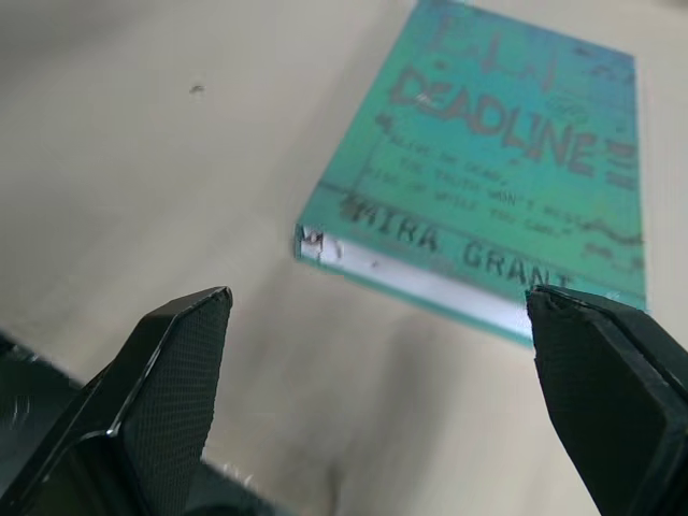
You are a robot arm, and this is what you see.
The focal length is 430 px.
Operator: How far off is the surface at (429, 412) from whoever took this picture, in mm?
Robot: Somewhere near 181 mm.
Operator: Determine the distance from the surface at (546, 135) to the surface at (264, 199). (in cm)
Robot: It comes to 16.9 cm.
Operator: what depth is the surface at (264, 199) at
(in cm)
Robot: Approximately 23.4 cm.
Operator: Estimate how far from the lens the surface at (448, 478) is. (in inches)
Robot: 6.6 in, roughly.
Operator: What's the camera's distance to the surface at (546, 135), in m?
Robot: That's 0.246 m.
